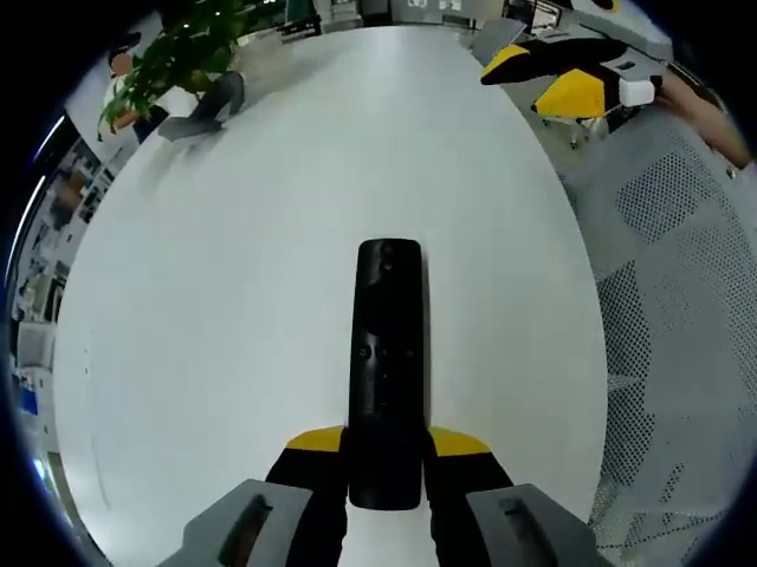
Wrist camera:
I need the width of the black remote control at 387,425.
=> 3.6 cm, roughly.
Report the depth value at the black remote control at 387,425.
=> The black remote control at 387,425 sits about 10.8 cm away.
